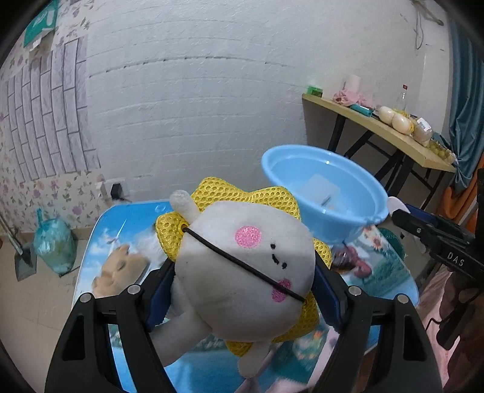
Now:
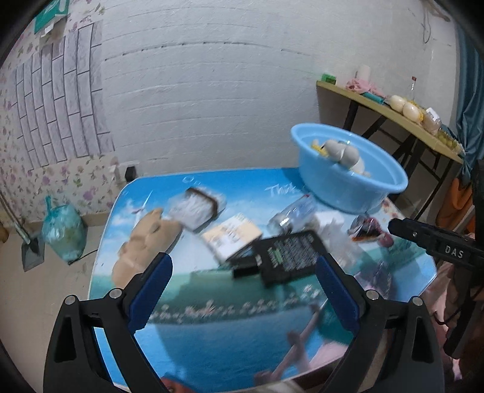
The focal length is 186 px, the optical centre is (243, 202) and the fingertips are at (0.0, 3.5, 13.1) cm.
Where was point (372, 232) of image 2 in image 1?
[344, 266]
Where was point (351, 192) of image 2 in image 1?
[323, 225]
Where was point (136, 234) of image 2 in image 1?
[104, 270]
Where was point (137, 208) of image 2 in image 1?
[111, 238]
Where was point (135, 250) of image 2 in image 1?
[104, 285]
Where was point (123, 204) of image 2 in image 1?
[100, 232]
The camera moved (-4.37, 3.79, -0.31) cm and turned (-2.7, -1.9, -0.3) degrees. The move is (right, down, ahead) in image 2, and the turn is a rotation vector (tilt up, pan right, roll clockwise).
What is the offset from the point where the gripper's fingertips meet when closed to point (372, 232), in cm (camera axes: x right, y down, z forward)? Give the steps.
Same point in image 1: (344, 266)
Lens distortion: too large to triangulate
Depth ~ 23.9 cm
Right of the camera ~ 20.4 cm
Down from the camera ~ 4.8 cm
Offset = (right, down, depth) - fingertips = (20.4, 4.8, 23.9) - (0.0, 3.5, 13.1) = (20.4, 1.3, 10.8) cm
Would closing now pinch that exact spot? no
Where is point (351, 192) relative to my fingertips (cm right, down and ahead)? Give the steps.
Same point in image 1: (323, 225)
Lens distortion: too large to triangulate
Depth ~ 25.6 cm
Right of the camera ~ 17.0 cm
Down from the camera ~ -1.5 cm
Offset = (right, down, depth) - fingertips = (17.0, -1.5, 25.6) - (0.0, 3.5, 13.1) = (17.0, -5.0, 12.5) cm
Would closing now pinch that exact spot? no
